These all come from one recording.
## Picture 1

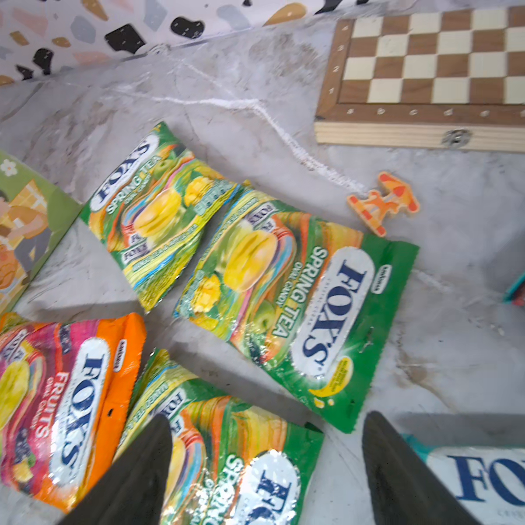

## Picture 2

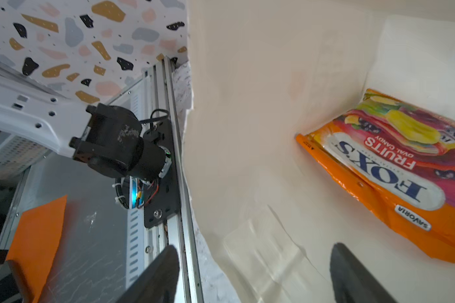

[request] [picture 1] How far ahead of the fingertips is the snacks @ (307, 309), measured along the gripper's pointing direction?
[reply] 0.117 m.
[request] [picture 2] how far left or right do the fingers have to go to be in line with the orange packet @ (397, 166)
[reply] 0.137 m right.
